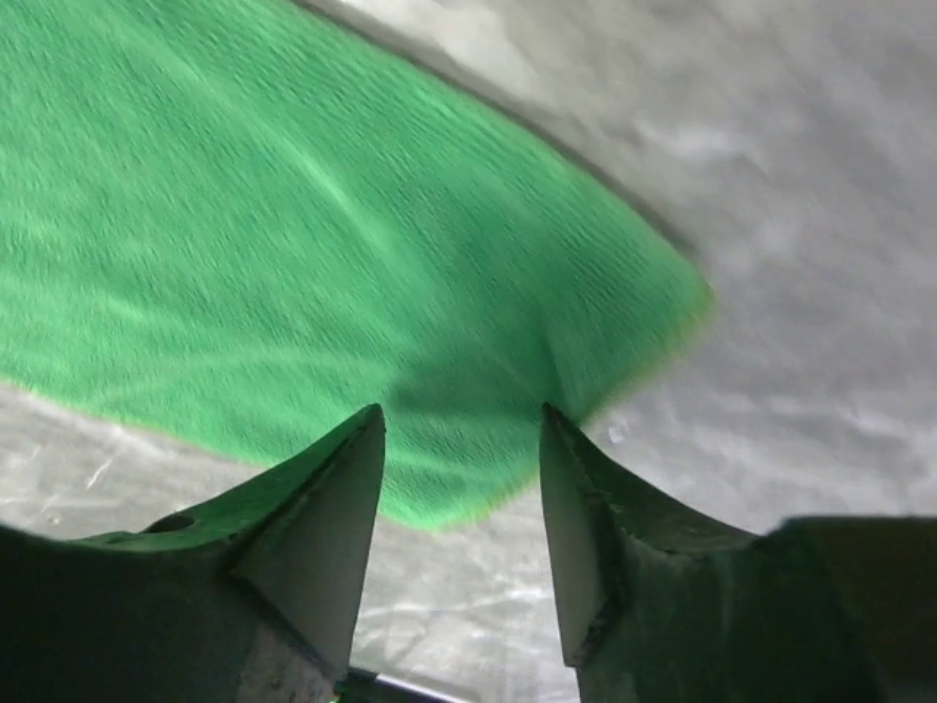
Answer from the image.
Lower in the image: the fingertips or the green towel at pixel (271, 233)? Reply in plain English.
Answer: The fingertips are lower in the image.
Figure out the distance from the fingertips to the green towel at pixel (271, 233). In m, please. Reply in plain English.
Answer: From the end effector fingertips to the green towel at pixel (271, 233) it is 0.064 m.
